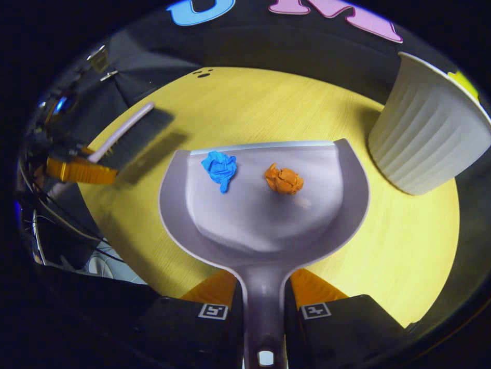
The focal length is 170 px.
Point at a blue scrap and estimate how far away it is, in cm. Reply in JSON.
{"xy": [218, 164], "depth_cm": 17.5}
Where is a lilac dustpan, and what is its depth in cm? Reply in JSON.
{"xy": [258, 232], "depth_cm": 15.1}
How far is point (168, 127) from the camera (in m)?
0.278
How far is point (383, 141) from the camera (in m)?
0.192
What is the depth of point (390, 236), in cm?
16.4
